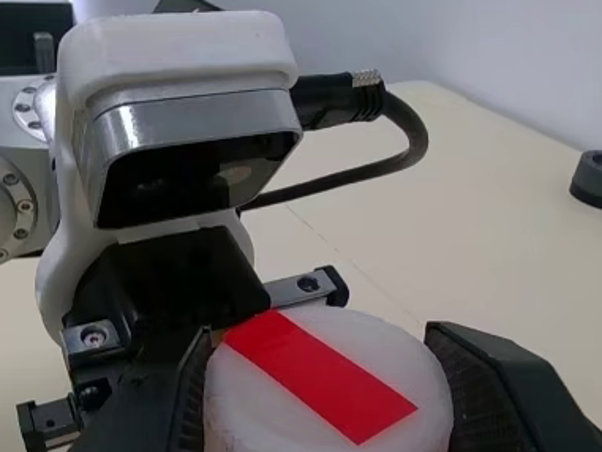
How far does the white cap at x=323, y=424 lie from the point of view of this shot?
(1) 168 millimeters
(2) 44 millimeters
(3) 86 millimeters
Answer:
(3)
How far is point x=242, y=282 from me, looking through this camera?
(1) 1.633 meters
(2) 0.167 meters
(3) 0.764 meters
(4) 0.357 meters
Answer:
(2)
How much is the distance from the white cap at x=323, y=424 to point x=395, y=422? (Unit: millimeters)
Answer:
10 millimeters
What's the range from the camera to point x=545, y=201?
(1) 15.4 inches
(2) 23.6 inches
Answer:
(2)
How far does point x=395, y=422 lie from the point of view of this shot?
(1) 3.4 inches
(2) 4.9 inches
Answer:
(1)
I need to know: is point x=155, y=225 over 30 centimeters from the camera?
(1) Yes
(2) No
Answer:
(2)
